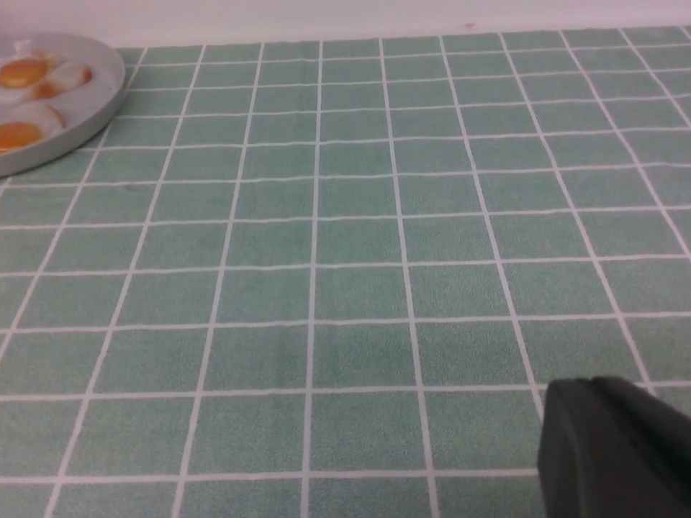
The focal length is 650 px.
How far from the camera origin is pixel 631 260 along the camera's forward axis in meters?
0.34

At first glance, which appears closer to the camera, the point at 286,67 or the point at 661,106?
the point at 661,106

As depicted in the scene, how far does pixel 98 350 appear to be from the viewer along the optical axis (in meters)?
0.30

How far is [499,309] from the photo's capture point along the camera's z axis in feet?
1.03

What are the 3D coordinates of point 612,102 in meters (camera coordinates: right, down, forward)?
(0.181, -0.106, 0.453)

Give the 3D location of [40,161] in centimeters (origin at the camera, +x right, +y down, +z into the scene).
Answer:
(-19.2, -6.2, 41.1)

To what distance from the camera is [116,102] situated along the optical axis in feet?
1.46

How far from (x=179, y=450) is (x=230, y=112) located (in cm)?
26.9

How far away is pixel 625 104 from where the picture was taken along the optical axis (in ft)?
1.47

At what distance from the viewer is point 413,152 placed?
1.365 ft

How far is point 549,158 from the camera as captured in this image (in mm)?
406

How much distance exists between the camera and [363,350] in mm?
297

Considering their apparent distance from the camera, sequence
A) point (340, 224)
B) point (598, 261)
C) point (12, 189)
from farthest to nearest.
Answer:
point (12, 189) > point (340, 224) > point (598, 261)

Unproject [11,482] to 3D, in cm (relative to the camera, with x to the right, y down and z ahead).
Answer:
(-13.1, 8.8, 25.2)

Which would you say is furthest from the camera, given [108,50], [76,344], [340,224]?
[108,50]

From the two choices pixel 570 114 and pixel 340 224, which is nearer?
pixel 340 224

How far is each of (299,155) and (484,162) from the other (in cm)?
11.6

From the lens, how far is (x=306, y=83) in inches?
19.20

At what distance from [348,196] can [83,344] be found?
0.17 m

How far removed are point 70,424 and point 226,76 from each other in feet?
1.02

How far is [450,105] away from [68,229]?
262 mm

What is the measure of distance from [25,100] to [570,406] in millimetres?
479
